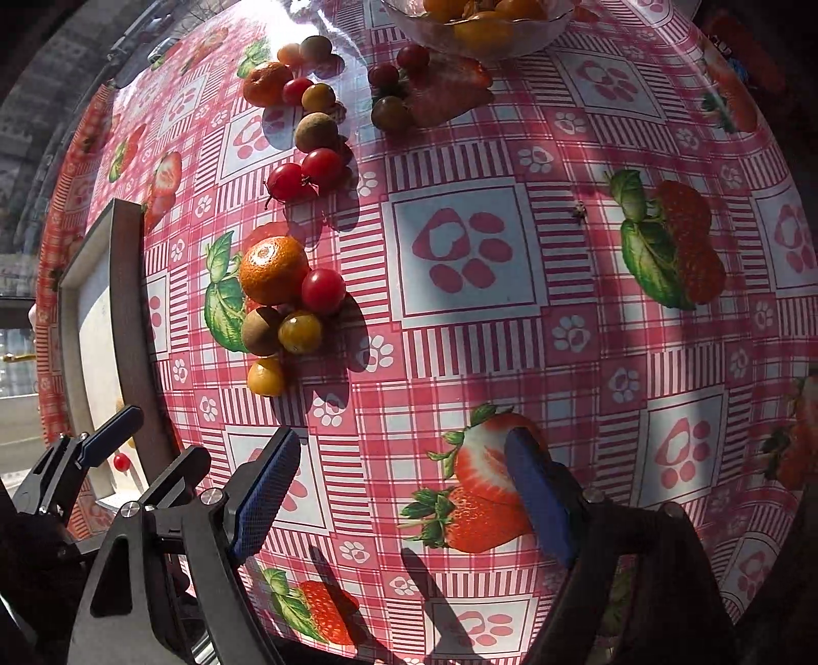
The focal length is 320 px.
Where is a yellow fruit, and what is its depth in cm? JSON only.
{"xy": [265, 377], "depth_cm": 15.6}
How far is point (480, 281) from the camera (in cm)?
14.5
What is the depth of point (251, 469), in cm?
8.5
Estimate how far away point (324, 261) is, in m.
0.163
